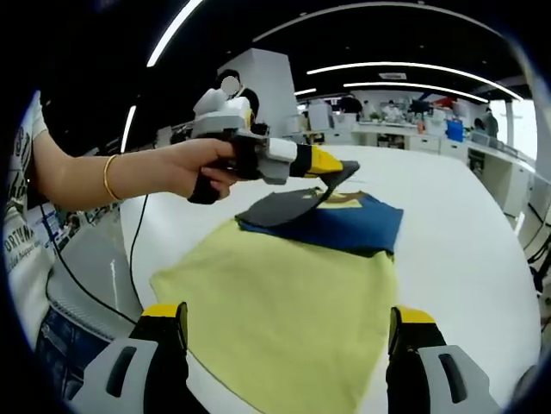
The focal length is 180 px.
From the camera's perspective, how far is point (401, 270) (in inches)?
8.06

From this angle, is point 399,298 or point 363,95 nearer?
point 399,298

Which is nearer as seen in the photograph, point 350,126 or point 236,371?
point 236,371

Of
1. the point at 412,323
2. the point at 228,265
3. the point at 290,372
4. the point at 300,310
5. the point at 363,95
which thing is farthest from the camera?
the point at 363,95

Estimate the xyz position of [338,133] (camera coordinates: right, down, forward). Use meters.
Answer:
(0.710, -1.175, 2.148)

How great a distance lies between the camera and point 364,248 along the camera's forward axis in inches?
9.63

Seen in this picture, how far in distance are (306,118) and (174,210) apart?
8.212 ft

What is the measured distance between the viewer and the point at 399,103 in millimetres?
4008

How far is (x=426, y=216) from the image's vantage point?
0.29 m

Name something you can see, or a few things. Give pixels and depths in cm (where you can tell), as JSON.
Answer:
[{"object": "garment", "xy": [292, 285], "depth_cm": 22.5}, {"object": "tabletop", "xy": [465, 233]}]

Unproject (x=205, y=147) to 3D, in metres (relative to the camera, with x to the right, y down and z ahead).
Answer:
(-0.082, -0.077, 0.164)

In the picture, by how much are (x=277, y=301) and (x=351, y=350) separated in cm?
10.5

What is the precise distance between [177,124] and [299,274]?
577.4 centimetres

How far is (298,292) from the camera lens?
0.21m

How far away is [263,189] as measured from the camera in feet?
1.83

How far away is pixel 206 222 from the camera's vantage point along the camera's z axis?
432mm

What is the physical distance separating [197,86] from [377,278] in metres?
5.11

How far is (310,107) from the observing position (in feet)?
7.20
